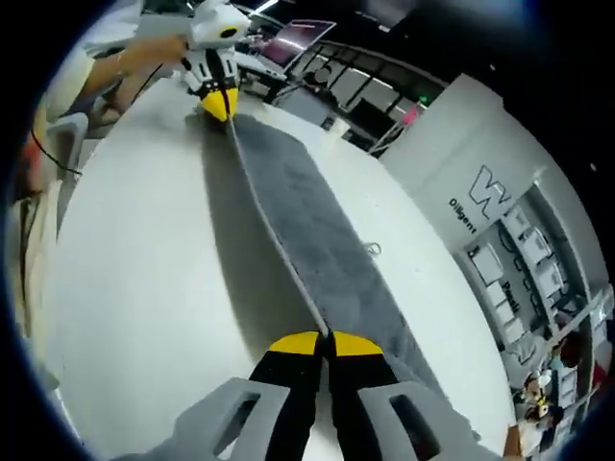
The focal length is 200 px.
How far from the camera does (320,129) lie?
2.542 ft

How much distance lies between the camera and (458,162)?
1970mm

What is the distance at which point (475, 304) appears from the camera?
0.657 metres

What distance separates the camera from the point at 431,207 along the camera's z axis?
7.578ft

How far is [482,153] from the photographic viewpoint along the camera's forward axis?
1.728 metres

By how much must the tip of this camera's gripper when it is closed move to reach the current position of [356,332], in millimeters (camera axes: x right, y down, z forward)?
(34, 53, 86)

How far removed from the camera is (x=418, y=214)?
0.840 meters

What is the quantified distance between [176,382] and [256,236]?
0.570 ft

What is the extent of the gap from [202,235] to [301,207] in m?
0.156

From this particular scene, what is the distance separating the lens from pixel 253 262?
202 mm

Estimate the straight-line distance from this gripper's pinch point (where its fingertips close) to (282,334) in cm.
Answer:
6.9

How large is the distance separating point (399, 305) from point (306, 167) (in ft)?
1.054

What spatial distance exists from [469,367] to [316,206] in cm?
54.4

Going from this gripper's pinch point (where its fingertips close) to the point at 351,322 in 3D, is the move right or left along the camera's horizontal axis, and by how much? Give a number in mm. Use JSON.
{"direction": "right", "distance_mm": 29}

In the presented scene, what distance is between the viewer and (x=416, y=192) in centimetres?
240.5

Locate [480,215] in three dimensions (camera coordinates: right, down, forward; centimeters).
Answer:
(198.5, -27.6, 187.1)

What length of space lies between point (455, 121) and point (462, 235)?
147.6 cm

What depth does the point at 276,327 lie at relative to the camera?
17.1 centimetres

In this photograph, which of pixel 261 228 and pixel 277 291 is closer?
pixel 277 291

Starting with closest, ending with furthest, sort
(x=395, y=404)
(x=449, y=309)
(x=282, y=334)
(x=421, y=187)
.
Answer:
(x=395, y=404), (x=282, y=334), (x=449, y=309), (x=421, y=187)

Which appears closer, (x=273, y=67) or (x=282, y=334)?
(x=282, y=334)

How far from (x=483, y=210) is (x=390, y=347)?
8.387ft

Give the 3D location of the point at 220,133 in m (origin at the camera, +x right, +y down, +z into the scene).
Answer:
(-0.183, -0.201, 0.320)

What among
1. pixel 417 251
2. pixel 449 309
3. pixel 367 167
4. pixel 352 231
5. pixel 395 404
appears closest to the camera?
pixel 395 404

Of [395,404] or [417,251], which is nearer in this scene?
[395,404]

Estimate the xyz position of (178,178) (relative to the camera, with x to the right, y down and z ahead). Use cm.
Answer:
(-17.1, -7.5, 20.2)

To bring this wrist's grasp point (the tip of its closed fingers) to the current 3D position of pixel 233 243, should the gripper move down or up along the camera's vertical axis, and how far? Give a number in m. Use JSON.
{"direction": "up", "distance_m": 0.050}
